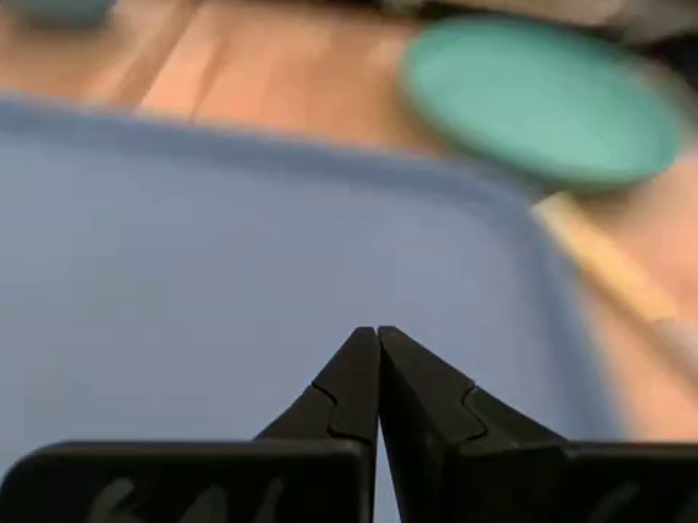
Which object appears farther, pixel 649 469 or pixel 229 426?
pixel 229 426

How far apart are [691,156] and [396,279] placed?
1.092ft

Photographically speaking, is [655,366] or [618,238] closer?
[655,366]

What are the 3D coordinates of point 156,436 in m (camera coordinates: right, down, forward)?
(-0.084, 0.076, 0.200)

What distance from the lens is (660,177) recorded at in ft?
1.311

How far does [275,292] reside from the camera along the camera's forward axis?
0.260 meters

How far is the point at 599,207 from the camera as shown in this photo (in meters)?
0.360

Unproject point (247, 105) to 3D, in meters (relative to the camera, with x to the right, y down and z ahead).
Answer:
(-0.082, -0.126, 0.375)

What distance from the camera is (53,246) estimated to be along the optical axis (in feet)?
0.838

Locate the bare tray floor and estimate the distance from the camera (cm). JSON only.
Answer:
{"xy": [151, 276], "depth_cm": 25.4}

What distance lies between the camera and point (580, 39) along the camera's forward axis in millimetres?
562

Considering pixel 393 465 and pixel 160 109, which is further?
pixel 160 109

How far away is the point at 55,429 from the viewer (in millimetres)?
195

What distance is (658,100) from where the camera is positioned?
17.96 inches

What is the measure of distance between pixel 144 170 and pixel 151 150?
23 millimetres

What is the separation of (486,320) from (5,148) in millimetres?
326

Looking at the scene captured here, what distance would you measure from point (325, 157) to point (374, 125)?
0.076 metres

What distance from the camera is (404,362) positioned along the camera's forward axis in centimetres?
8.5
